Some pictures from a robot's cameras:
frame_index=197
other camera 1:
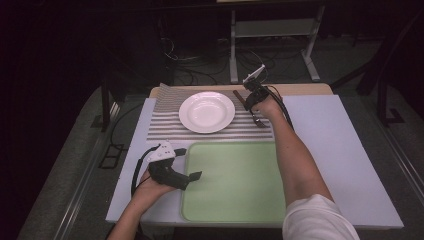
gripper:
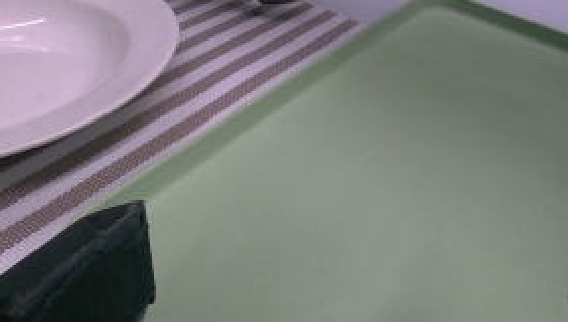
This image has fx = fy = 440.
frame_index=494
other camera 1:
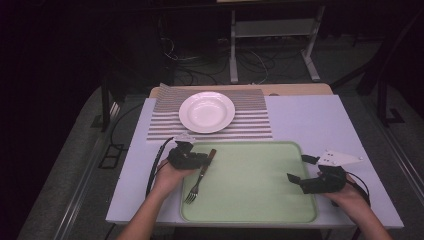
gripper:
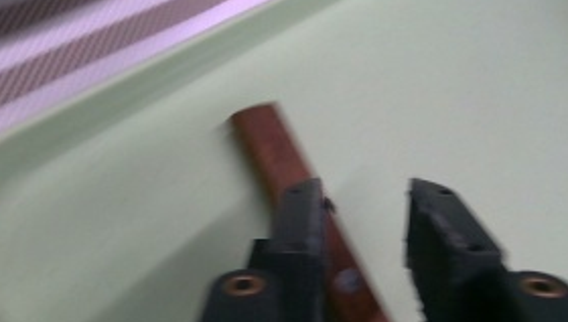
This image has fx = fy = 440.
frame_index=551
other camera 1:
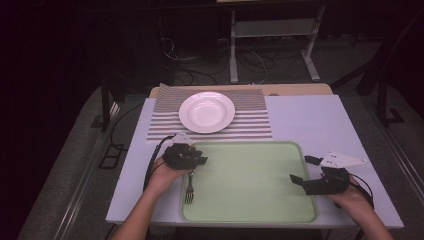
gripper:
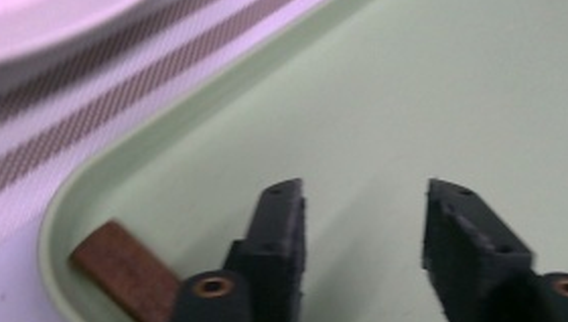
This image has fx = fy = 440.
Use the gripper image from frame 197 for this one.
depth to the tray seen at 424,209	0.214m.
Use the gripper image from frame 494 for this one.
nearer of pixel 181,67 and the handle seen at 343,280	The handle seen at 343,280.
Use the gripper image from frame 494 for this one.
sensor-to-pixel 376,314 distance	0.107m.
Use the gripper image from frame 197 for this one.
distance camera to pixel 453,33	0.356m.
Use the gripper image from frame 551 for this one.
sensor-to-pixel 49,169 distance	0.151m.
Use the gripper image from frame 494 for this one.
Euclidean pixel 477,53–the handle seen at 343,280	0.144m.
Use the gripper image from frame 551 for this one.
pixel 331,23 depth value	0.194m.
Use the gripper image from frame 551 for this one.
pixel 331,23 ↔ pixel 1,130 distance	0.131m.
